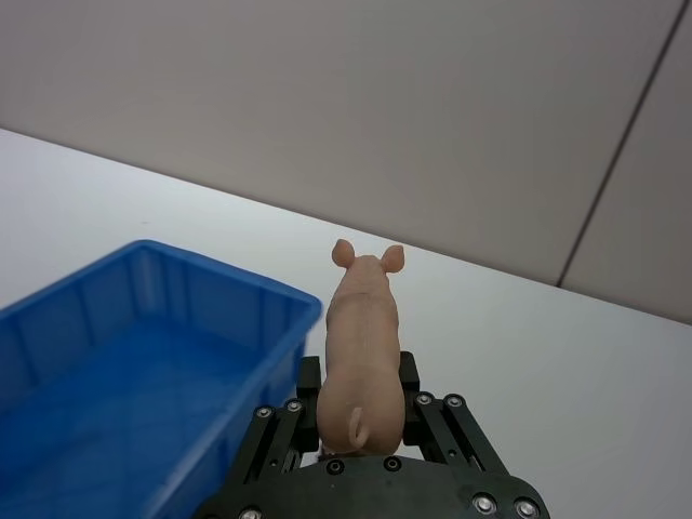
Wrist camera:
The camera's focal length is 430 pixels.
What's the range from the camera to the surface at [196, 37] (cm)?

54.7

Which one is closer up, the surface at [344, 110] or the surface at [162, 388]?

surface at [162, 388]

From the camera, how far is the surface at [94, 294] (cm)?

32.6

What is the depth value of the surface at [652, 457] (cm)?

31.9

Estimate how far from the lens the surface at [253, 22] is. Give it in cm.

51.2

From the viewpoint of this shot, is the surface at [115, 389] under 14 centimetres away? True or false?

false

